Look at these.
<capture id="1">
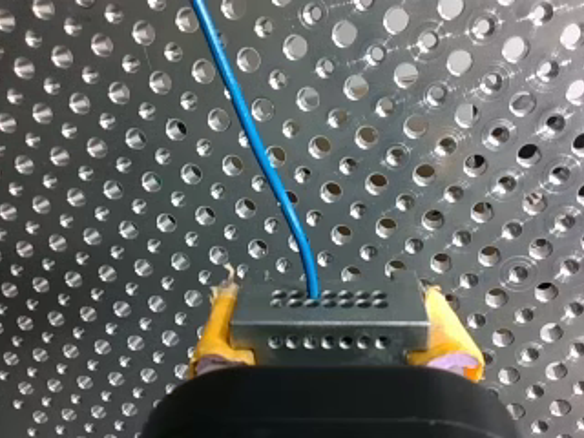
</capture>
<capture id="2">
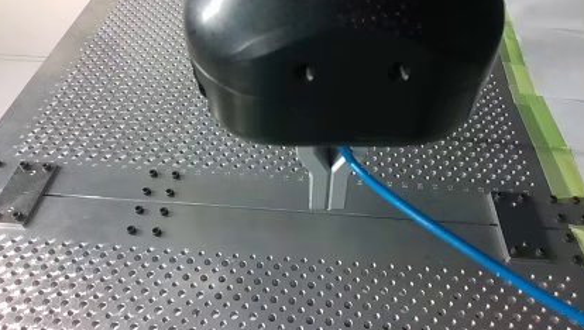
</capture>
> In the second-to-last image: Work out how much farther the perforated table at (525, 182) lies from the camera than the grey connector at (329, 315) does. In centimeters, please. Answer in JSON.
{"answer_cm": 10.3}
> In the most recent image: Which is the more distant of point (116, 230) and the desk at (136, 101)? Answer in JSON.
{"answer": "desk at (136, 101)"}
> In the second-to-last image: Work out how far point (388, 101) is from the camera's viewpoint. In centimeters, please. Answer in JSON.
{"answer_cm": 21.8}
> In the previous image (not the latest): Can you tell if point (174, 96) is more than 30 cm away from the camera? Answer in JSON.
{"answer": false}
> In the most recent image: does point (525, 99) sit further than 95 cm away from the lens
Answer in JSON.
{"answer": false}
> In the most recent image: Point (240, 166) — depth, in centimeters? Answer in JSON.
{"answer_cm": 58.9}
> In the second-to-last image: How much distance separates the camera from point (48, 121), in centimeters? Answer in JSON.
{"answer_cm": 25.6}
